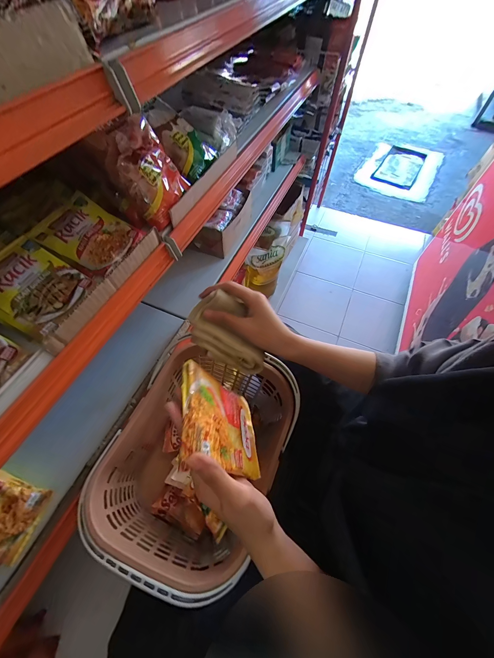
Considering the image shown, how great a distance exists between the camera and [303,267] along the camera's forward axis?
1.455m

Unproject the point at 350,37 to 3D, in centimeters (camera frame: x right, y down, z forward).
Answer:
(28.4, -80.2, 70.1)

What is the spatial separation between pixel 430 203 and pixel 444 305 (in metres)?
1.619

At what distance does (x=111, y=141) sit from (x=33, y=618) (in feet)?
3.459

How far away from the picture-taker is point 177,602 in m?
0.359

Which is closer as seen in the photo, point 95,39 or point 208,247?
point 95,39

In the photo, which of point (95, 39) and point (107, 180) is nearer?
point (95, 39)

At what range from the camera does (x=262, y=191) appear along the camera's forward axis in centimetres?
92.6

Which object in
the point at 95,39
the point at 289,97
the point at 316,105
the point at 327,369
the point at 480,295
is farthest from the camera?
the point at 316,105

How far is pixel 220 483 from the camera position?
212mm

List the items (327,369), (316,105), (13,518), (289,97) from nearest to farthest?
1. (327,369)
2. (13,518)
3. (289,97)
4. (316,105)

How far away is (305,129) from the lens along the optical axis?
3.442 feet

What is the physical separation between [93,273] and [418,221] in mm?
2197

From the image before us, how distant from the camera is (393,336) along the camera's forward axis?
136.3 centimetres

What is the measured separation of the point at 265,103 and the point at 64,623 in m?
1.422

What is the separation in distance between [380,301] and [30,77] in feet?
4.529

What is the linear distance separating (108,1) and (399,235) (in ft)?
5.749

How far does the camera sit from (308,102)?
3.104 feet

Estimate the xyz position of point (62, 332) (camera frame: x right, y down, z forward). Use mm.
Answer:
(-214, 4, 296)

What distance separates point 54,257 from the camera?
1.145 feet

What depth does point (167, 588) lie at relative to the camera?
369 millimetres

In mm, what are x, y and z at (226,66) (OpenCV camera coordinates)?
(-63, -789, 765)

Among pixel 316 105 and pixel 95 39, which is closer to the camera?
pixel 95 39
